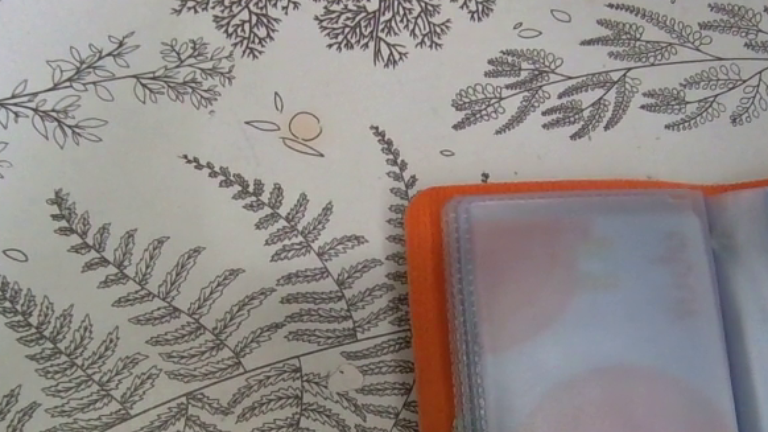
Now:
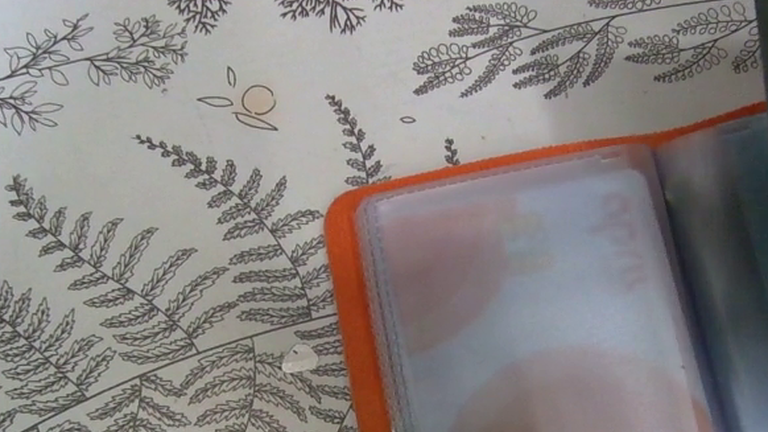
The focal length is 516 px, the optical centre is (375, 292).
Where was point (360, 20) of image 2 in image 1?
[403, 56]
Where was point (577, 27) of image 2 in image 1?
[598, 75]
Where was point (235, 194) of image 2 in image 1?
[282, 217]
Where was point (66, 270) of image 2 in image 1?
[110, 286]
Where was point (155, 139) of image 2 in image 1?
[202, 159]
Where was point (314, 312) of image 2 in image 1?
[360, 333]
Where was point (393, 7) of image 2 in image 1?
[433, 46]
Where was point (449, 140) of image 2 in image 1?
[485, 174]
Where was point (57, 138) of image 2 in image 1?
[101, 153]
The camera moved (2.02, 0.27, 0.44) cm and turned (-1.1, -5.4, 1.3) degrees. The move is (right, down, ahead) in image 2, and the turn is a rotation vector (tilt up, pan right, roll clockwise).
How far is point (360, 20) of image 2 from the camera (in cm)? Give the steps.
In image 1: (403, 56)
Lens distortion: small
Without the rotation = (403, 56) rotated by (1.1, 5.4, -1.3) degrees = (447, 41)
Disparity in x = 447 - 360 = 87 px
Pixels from centre = 447 - 375 = 72 px
Depth = (focal length × move right - pixels from centre × move ahead) / disparity = (516 × 2.02 - 72 × 0.44) / 87 = (1042.32 - 31.68) / 87 = 1010.64 / 87 = 11.6 cm
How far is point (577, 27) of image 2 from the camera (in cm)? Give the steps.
In image 1: (598, 75)
Lens distortion: small
Without the rotation = (598, 75) rotated by (1.1, 5.4, -1.3) degrees = (655, 47)
Disparity in x = 655 - 577 = 78 px
Pixels from centre = 655 - 375 = 280 px
Depth = (focal length × move right - pixels from centre × move ahead) / disparity = (516 × 2.02 - 280 × 0.44) / 78 = (1042.32 - 123.2) / 78 = 919.12 / 78 = 11.8 cm
